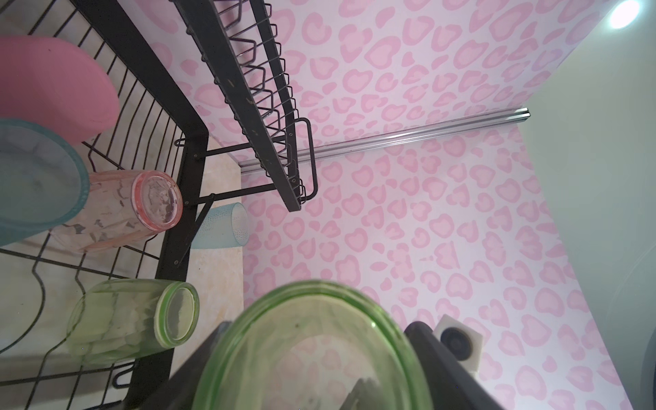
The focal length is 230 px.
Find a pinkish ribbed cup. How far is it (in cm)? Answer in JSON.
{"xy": [123, 209], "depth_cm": 22.2}
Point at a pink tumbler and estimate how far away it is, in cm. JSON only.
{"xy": [53, 84], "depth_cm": 15.3}
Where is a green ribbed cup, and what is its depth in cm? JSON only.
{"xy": [130, 320], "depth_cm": 22.5}
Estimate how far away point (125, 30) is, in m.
0.310
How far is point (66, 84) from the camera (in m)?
0.160
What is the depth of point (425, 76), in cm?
57.5
